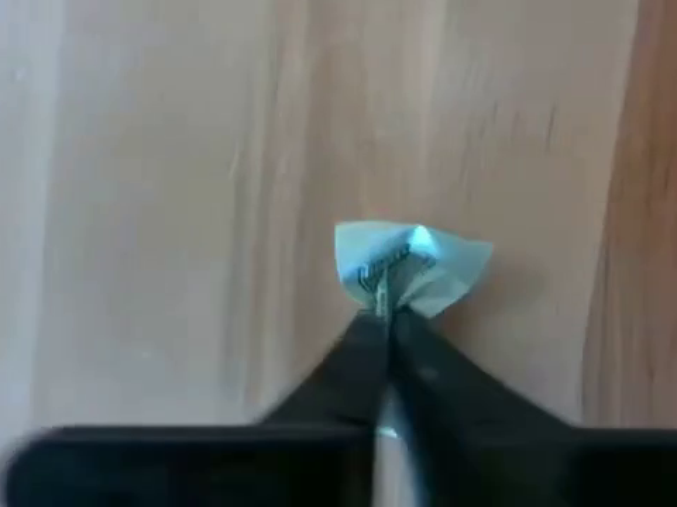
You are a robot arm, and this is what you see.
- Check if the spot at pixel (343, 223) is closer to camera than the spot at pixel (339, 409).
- Nope
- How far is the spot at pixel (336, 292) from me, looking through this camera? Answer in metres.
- 0.106 meters
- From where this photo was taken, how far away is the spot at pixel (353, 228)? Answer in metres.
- 0.104 meters
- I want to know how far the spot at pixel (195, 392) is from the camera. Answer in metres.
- 0.110 meters
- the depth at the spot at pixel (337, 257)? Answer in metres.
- 0.104 meters
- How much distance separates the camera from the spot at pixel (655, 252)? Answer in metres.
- 0.102 meters
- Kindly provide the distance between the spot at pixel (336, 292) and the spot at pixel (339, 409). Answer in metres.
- 0.045 meters
